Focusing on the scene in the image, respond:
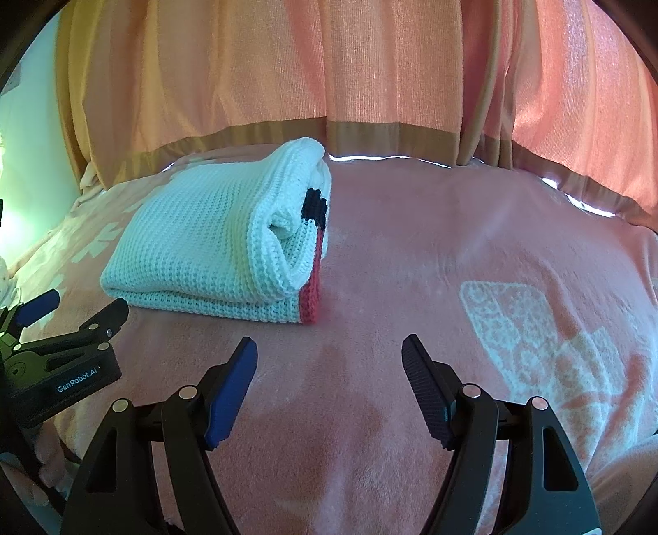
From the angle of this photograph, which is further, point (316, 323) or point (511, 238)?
point (511, 238)

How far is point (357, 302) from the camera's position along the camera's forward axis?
203mm

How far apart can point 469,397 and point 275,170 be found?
215 millimetres

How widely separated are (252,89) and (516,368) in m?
0.62

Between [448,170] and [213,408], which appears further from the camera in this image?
[448,170]

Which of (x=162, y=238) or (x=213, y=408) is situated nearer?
(x=213, y=408)

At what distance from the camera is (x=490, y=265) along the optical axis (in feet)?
0.75

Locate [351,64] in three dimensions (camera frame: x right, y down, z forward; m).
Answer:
(0.040, -0.386, 0.338)

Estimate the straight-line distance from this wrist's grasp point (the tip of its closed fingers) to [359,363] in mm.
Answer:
45

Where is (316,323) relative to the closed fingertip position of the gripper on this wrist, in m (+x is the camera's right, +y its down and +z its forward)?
(-0.011, -0.002, 0.060)

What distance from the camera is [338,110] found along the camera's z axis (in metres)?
0.40

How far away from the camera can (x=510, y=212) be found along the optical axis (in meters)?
0.31

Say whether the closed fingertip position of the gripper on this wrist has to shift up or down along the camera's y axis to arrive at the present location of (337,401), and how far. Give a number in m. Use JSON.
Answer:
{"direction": "down", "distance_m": 0.041}

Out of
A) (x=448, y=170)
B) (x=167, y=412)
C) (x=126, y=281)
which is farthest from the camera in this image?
(x=448, y=170)

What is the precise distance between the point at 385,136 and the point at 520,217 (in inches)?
11.61

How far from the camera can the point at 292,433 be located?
131 mm

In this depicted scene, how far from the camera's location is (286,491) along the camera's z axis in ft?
0.34

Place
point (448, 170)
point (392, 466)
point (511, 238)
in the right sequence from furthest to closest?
point (448, 170) → point (511, 238) → point (392, 466)

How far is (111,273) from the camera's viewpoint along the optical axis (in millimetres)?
167

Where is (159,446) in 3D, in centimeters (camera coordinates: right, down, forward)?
(-11.3, 11.2, 11.3)

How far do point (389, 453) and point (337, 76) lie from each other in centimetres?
52.5

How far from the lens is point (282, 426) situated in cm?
13.4

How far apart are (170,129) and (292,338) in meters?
0.59

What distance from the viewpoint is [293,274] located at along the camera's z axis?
0.523 ft

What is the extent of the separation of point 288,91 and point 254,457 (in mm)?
576

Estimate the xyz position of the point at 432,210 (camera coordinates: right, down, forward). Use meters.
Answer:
(0.135, -0.088, 0.307)

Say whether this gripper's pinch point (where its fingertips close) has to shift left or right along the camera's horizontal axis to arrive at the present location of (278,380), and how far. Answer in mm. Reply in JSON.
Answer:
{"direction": "left", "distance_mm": 35}
